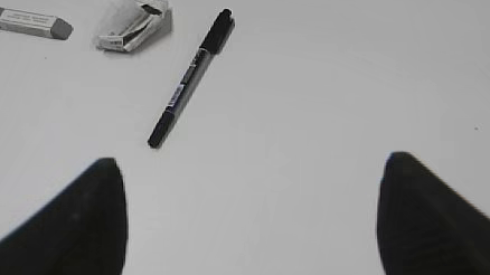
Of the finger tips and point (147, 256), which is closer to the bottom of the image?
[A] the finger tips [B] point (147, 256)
B
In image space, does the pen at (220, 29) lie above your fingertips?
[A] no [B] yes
B
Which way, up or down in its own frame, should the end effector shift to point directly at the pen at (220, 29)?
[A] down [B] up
A
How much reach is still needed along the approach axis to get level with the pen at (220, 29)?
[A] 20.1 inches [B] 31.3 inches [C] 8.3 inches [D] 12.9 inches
D
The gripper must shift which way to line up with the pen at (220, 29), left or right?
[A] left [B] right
A
